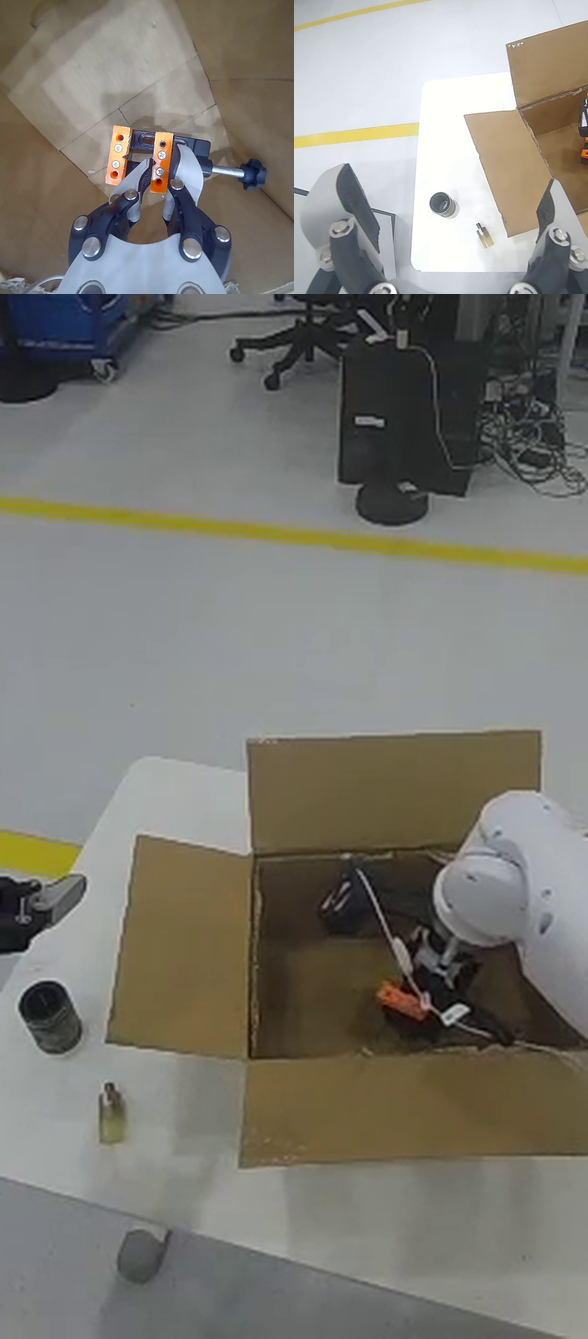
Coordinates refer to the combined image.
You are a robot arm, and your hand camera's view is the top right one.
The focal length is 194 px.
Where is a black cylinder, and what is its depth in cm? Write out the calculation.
Position in the image: (442, 204)
Edges: (435, 213), (450, 197)
Span in pixels = √((450 - 435)² + (213 - 197)²) = 22 px
Physical span ≈ 4.8 cm
Depth = focal length × physical span / span in pixels = 194 × 4.8 / 22 = 42.3 cm
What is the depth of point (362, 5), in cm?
192.3
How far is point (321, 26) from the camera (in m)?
1.878
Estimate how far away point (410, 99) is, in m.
1.413
